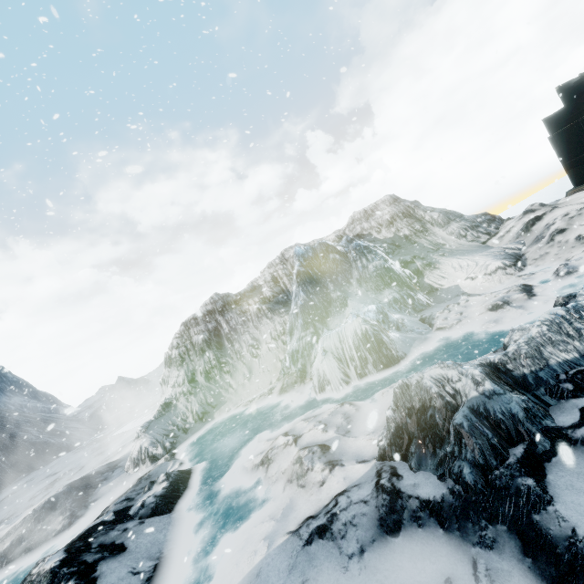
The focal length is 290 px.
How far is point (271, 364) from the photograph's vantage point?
1402 centimetres

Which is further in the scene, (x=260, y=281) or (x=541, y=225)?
(x=260, y=281)

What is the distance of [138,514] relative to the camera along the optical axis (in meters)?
6.75

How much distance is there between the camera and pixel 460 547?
3031mm

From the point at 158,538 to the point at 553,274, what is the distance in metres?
11.9

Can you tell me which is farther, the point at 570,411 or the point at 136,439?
the point at 136,439

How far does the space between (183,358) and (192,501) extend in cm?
907

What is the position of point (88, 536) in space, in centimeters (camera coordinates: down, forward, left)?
(518, 619, 430)

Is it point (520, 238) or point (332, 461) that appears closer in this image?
point (332, 461)

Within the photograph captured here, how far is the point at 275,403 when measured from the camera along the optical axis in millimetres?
10539

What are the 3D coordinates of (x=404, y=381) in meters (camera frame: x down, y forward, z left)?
(1.44, 4.69, -1.81)

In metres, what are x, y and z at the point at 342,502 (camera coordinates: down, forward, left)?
(2.99, 4.14, -0.72)

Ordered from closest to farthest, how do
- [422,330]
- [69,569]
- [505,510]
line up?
[505,510], [69,569], [422,330]

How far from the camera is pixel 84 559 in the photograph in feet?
17.9

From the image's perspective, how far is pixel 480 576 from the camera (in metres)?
2.74

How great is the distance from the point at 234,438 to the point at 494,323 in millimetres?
8572

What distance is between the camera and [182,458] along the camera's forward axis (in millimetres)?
9953

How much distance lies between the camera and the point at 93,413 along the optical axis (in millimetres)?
36906

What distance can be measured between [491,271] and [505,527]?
967 centimetres

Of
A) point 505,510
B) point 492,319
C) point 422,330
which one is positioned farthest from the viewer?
point 422,330

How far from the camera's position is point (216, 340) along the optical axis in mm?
15703

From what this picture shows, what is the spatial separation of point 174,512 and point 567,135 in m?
20.7

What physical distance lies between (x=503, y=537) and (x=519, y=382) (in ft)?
5.88
